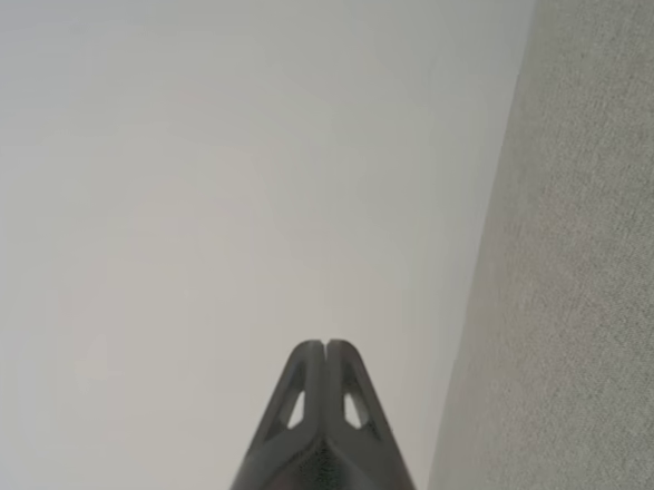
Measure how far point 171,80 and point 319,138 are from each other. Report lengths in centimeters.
around 15.6 cm
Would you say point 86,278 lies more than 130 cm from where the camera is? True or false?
false
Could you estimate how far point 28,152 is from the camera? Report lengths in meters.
around 0.518 m
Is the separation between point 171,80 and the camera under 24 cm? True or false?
false
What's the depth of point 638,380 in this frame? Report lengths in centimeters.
around 20.6 cm
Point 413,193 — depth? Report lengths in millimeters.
around 609 mm
